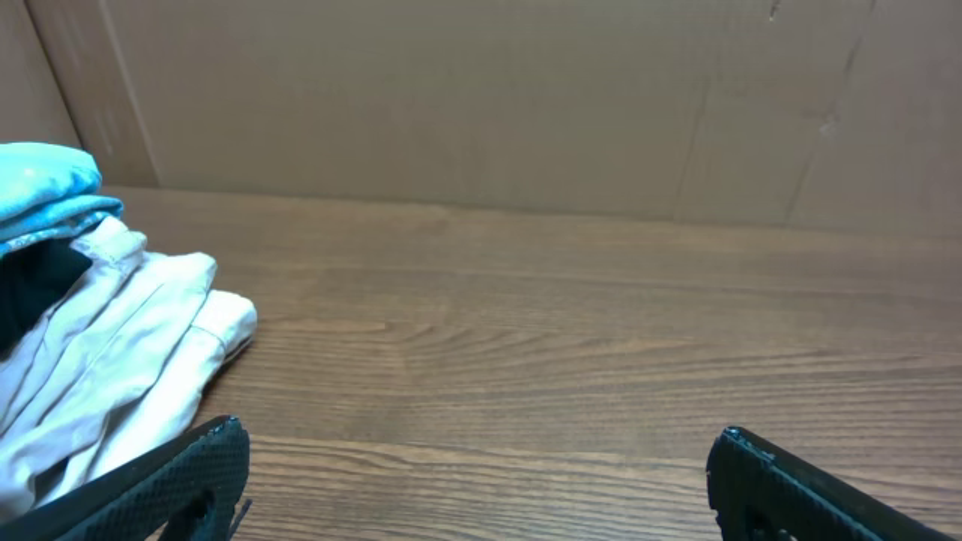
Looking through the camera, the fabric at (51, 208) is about 28.1 cm away.
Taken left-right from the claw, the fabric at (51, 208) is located 25.0 cm to the left.
